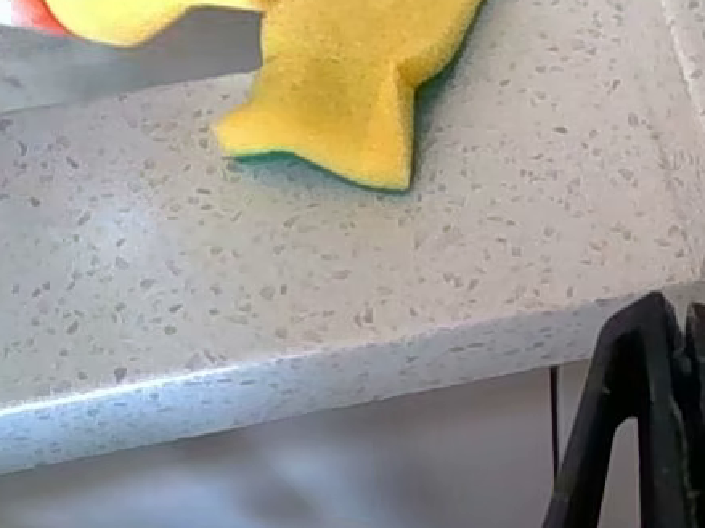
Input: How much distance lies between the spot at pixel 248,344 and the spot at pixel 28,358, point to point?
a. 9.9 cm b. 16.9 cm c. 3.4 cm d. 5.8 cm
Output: d
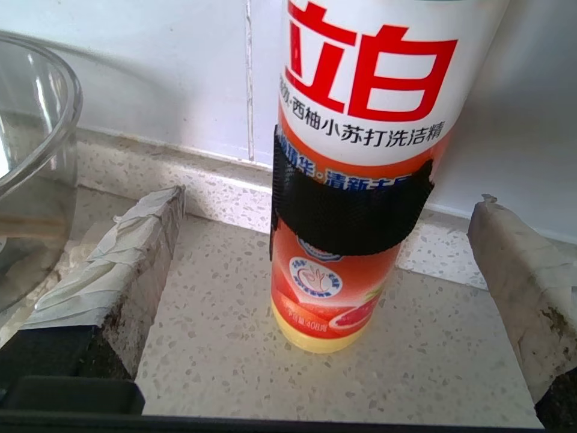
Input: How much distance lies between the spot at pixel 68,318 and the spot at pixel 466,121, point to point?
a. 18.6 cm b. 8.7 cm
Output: a
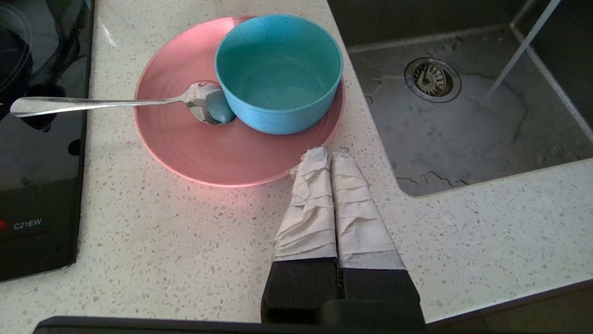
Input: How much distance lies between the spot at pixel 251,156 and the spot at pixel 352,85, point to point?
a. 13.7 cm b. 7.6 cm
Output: a
